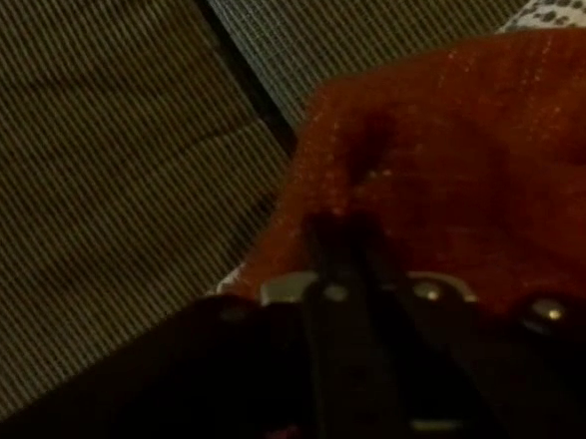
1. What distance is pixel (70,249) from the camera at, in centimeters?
46.0 cm
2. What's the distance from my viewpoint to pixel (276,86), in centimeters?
46.5 cm
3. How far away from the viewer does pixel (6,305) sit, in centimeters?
45.7 cm
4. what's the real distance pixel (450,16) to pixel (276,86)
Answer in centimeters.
11.5 cm
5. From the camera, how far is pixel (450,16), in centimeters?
46.0 cm
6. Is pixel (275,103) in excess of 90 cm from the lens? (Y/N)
N
